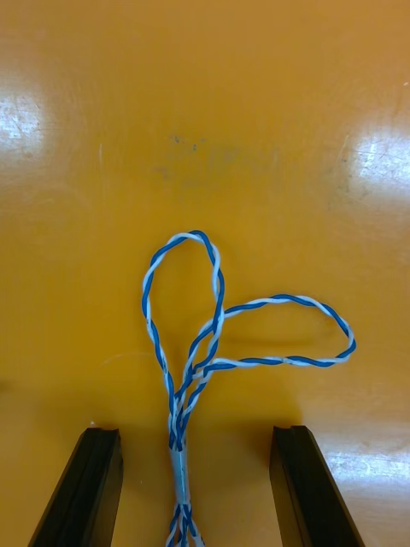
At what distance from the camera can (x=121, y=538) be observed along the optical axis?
111mm

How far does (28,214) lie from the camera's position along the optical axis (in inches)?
3.38

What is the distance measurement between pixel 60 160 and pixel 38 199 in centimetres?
1.1

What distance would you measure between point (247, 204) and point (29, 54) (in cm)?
6.2

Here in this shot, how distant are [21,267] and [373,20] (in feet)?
0.345

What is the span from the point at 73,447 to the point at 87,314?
44 millimetres

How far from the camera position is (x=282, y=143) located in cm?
8.3

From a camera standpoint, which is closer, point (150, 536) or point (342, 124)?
point (342, 124)

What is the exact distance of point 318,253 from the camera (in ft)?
0.294

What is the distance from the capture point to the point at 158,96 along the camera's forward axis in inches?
3.16

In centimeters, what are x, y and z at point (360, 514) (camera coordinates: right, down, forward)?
(5.4, 8.0, 11.1)

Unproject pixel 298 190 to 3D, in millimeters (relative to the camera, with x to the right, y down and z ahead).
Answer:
(26, -21, 86)

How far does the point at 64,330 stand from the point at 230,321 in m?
0.046

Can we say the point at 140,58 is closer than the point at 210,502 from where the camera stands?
Yes

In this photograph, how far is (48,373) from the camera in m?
0.096

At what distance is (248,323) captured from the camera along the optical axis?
0.094m

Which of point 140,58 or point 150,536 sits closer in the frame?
point 140,58

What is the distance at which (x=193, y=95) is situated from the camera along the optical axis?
3.16 inches

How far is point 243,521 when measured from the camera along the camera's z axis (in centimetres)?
11.1

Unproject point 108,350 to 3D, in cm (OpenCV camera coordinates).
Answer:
(-2.5, 2.2, 9.5)

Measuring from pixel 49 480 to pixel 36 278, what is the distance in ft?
0.216
